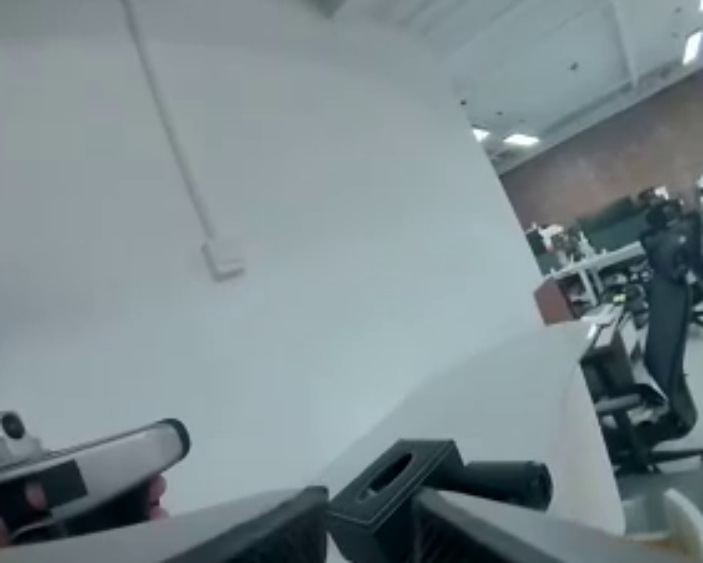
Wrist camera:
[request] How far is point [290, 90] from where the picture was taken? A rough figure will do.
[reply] 128 cm
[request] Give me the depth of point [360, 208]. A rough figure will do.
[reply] 129 cm
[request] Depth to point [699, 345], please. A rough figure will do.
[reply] 222 cm
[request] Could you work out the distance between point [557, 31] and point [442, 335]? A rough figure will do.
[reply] 327 cm
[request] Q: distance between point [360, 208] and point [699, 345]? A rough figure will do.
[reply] 287 cm
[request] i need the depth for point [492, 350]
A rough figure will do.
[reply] 126 cm
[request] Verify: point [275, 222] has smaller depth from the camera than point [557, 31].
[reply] Yes
